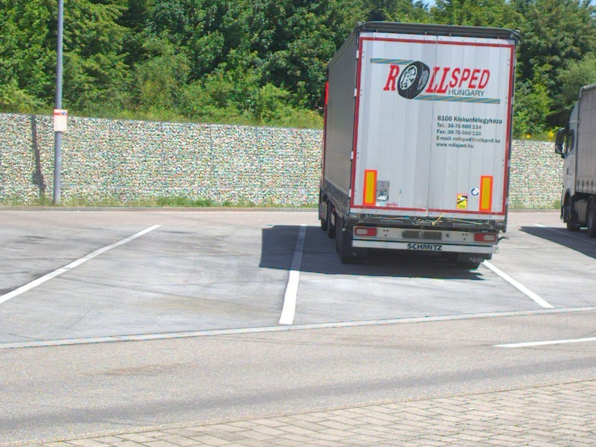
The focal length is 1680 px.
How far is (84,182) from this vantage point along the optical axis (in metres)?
49.2

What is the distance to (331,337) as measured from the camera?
57.2 ft

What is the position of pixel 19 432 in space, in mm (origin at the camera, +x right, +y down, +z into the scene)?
(-1660, 1233, 10004)

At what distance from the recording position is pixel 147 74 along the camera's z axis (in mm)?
54551

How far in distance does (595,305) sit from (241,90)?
113ft

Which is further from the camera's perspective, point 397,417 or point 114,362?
point 114,362

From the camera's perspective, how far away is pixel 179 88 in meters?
55.1

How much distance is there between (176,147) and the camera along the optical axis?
51893 mm

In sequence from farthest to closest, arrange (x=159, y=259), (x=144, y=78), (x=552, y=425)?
(x=144, y=78) → (x=159, y=259) → (x=552, y=425)

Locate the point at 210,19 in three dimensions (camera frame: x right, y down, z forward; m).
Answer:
(-2.98, -6.88, 56.97)

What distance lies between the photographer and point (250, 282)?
24.2 metres

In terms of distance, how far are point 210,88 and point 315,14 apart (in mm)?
5571

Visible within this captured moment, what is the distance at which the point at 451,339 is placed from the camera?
17.3 metres

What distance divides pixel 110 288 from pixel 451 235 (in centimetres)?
671

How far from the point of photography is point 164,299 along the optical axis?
21.4 metres

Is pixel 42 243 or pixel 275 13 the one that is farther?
pixel 275 13

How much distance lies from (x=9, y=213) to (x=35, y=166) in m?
6.30

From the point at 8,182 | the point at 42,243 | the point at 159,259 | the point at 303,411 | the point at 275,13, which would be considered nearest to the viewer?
the point at 303,411

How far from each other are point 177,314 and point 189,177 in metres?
32.6

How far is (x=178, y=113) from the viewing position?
53.5 m

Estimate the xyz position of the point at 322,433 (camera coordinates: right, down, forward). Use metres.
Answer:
(0.14, 1.18, 9.52)

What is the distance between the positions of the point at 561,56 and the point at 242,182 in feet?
71.1

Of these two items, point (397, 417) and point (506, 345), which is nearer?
point (397, 417)
